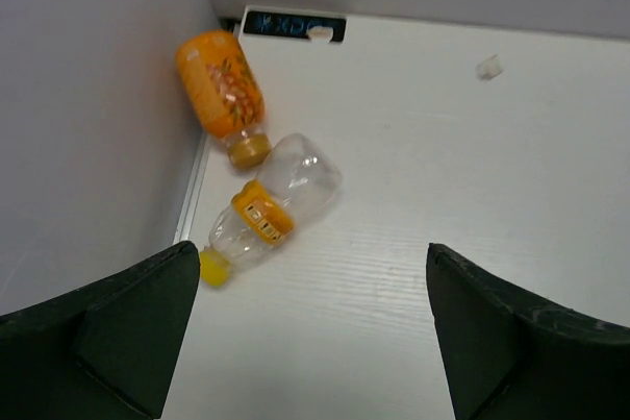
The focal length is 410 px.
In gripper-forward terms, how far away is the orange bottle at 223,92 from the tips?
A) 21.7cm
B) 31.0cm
A) 21.7cm
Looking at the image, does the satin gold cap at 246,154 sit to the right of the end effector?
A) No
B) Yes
A) No
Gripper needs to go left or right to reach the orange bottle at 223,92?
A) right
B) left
B) left
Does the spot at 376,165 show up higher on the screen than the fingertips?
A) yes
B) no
A) yes
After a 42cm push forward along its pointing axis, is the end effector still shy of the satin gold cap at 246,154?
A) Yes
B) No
B) No
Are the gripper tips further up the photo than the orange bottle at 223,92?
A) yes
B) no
B) no
